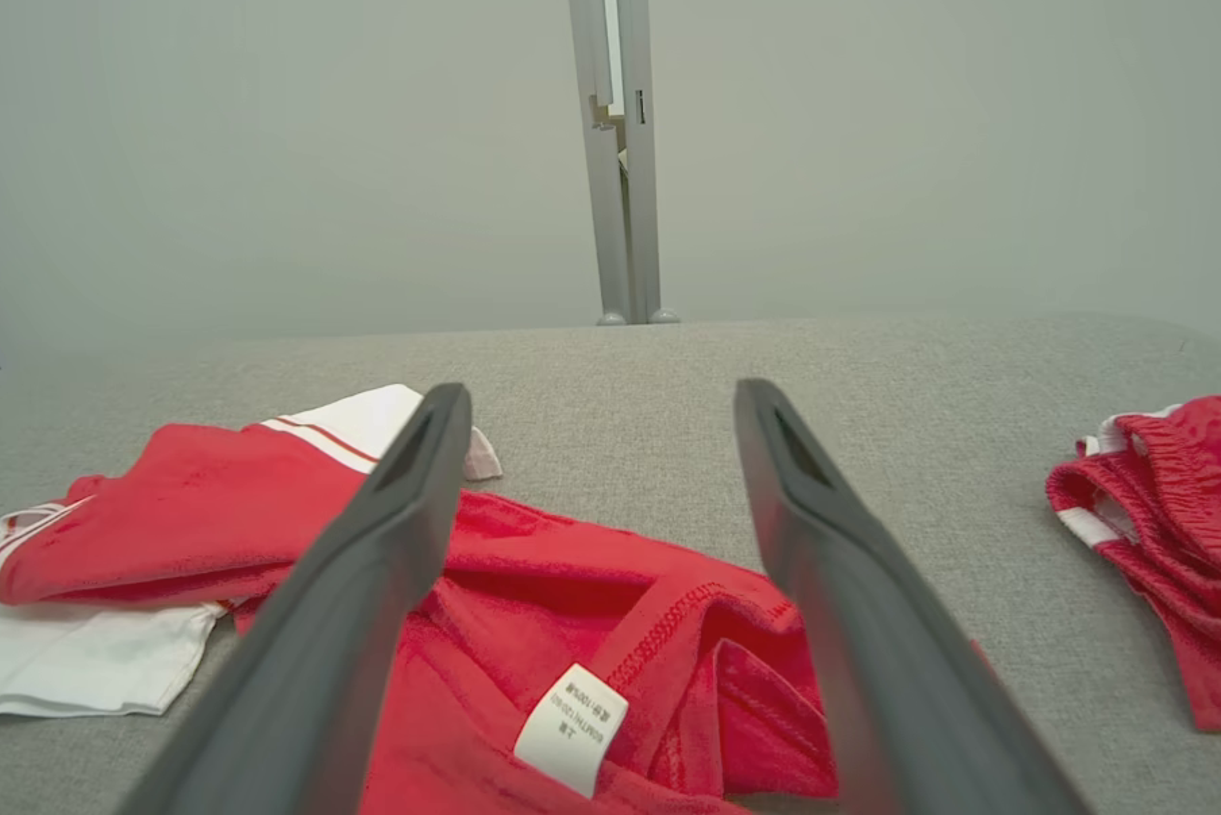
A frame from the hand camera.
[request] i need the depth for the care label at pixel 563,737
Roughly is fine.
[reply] ~19 centimeters
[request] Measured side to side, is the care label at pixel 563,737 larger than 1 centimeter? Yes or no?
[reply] yes
